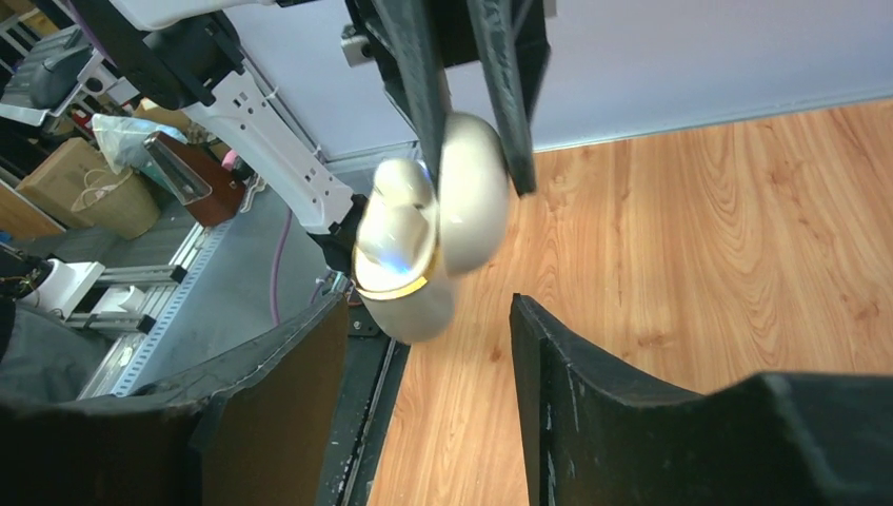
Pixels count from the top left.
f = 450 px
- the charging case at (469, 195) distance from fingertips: 6.2 cm
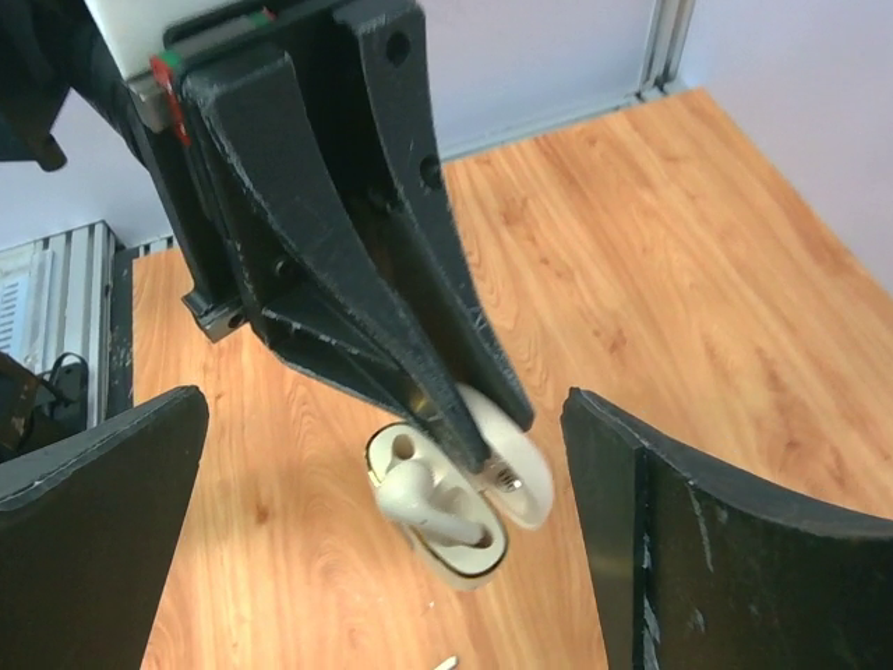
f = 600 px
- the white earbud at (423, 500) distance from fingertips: 3.6 cm
